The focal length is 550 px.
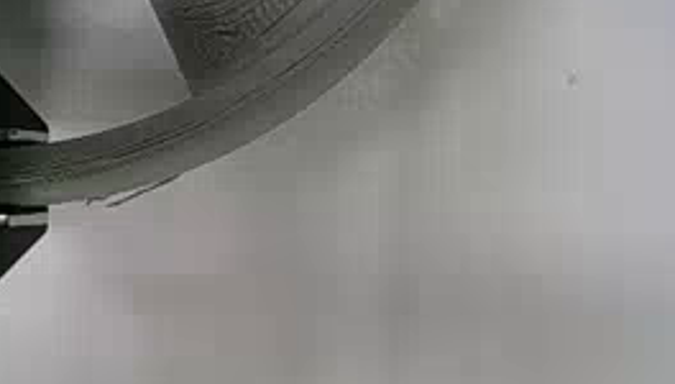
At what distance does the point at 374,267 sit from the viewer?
0.20 m

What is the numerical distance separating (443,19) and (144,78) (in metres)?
0.11

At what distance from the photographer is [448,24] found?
0.681 feet

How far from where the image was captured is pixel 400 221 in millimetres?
204

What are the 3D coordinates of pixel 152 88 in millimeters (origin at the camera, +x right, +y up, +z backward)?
(-67, 37, -192)

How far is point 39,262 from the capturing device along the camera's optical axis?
18.8cm

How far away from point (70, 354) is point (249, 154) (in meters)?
0.10

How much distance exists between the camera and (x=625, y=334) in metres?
0.21

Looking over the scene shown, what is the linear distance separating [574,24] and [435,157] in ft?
0.23

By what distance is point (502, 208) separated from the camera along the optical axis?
0.684 ft

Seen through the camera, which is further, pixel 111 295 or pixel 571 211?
pixel 571 211

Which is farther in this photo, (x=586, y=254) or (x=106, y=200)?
(x=586, y=254)

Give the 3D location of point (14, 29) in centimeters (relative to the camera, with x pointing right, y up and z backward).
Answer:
(-11.7, 5.9, -18.5)

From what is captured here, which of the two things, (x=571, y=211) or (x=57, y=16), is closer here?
(x=57, y=16)

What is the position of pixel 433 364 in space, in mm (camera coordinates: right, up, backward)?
(33, -62, -205)

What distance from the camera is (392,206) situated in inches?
8.02

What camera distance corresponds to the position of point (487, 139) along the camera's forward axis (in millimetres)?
208

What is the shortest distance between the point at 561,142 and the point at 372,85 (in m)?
0.07

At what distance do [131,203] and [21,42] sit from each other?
72 mm

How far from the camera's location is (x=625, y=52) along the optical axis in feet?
0.70
